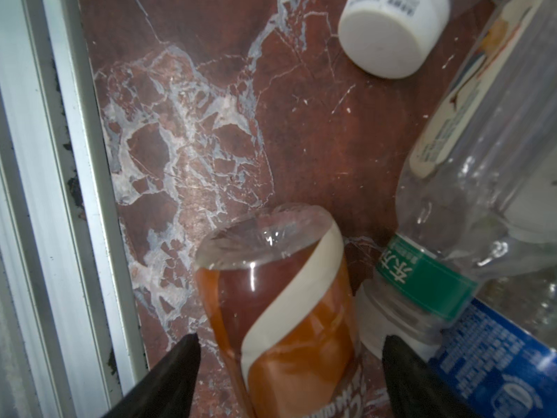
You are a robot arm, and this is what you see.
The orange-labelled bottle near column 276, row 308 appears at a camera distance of 70 mm.
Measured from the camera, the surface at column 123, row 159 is 130 mm away.
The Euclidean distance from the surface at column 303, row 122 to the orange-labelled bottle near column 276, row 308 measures 91 mm.
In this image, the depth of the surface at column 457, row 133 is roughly 86 mm.
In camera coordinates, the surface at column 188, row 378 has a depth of 85 mm.
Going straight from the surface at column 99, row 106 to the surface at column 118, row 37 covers 34 mm.
